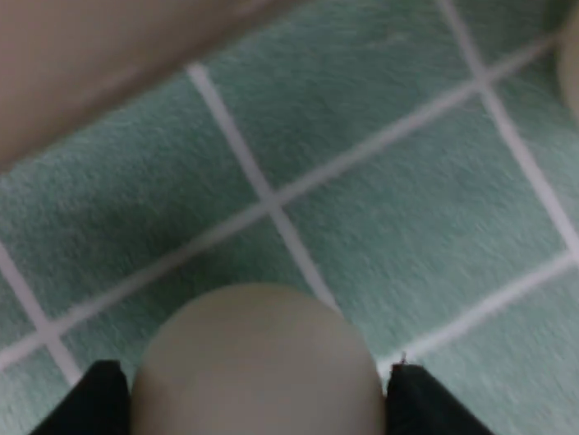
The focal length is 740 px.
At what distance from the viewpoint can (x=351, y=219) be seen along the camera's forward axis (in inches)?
5.45

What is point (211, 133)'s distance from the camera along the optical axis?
0.134m

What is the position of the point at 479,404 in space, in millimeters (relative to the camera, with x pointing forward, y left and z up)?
(142, -36, -35)

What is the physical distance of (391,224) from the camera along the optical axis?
0.459ft

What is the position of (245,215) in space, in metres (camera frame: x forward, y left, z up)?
(0.134, 0.008, 0.000)

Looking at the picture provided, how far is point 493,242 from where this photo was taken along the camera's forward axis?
144mm

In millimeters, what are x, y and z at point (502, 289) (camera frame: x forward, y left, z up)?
(144, -40, -14)

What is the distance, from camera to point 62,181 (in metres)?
0.129

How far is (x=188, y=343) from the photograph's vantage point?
104 mm

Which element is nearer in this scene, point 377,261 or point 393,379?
point 393,379

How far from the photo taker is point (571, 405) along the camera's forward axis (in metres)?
0.146

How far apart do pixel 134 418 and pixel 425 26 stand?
0.089 metres

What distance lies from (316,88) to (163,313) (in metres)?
0.050

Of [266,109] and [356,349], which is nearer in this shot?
[356,349]

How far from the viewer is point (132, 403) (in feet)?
0.348

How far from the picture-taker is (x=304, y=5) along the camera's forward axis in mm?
138

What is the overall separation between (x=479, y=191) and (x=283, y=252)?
0.130 feet

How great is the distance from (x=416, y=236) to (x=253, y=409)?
0.056m

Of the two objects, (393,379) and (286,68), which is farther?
(286,68)

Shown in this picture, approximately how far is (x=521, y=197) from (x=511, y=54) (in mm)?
27
